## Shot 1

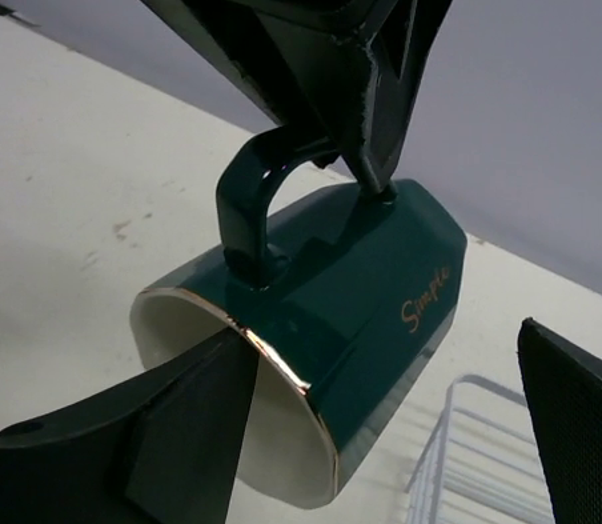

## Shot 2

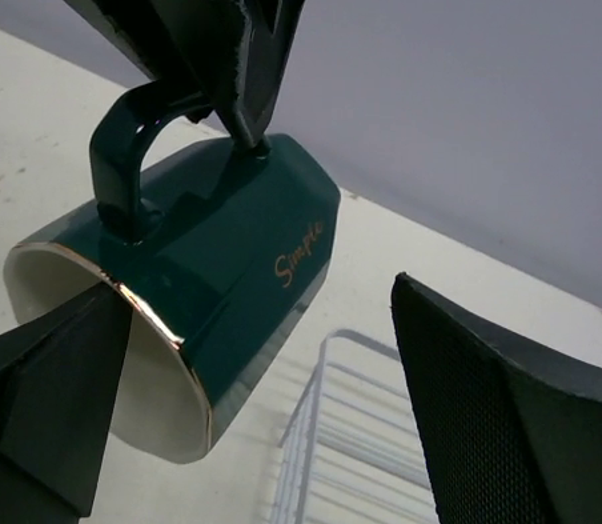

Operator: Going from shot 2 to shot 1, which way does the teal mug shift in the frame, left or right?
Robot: right
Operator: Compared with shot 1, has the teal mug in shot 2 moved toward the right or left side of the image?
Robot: left
